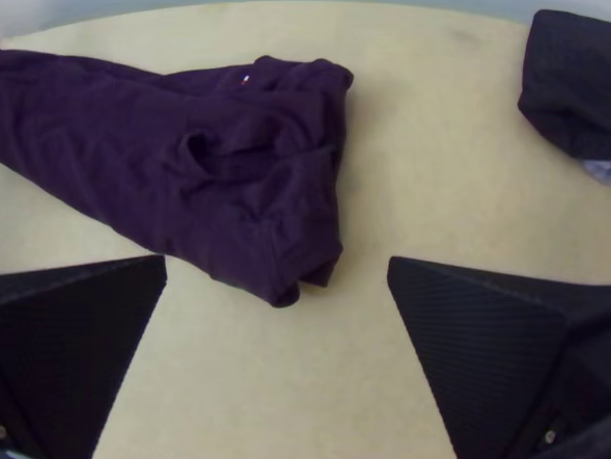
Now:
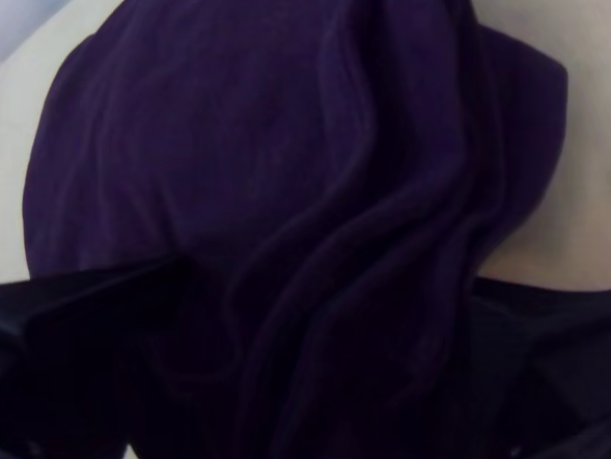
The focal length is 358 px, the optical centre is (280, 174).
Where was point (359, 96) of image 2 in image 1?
[322, 126]
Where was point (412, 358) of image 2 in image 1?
[327, 211]
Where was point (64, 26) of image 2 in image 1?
[114, 33]
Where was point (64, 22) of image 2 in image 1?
[114, 30]
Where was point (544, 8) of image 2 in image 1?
[403, 110]
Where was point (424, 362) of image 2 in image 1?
[331, 214]
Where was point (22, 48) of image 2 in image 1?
[53, 31]
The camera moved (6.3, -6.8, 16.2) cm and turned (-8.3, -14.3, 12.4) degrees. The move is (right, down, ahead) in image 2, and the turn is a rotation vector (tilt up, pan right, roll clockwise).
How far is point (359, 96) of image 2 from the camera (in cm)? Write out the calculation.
Same point in image 1: (322, 126)
Lens distortion: small
Corrected for the turn = (322, 126) rotated by (8.3, 14.3, -12.4) degrees = (401, 48)
Disparity in y = 48 − 96 = -48 px
Pixels from centre = 48 − 174 = -126 px
Depth = (focal length × move down − pixels from centre × move ahead) / disparity = (358 × (-6.8) − (-126) × 16.2) / (-48) = (-2434.4 − (-2041.2)) / (-48) = -393.2 / (-48) = 8.2 cm
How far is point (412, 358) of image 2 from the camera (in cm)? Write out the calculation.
Same point in image 1: (327, 211)
Lens distortion: too large to triangulate
Depth by eye ≈ 7.4 cm
